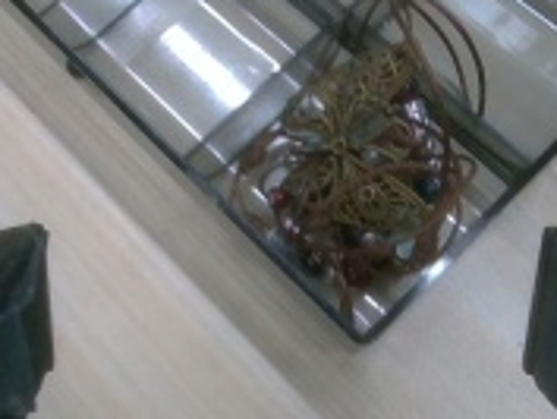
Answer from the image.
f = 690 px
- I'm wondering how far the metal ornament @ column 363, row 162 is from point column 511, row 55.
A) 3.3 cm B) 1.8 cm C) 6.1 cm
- C
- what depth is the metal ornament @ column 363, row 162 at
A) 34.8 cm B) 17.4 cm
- B
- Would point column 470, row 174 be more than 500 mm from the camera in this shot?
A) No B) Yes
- A
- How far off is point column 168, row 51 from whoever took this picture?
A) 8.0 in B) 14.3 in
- A
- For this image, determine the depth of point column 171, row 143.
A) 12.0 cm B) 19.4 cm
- B
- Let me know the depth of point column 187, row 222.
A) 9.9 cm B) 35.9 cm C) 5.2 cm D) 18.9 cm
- D
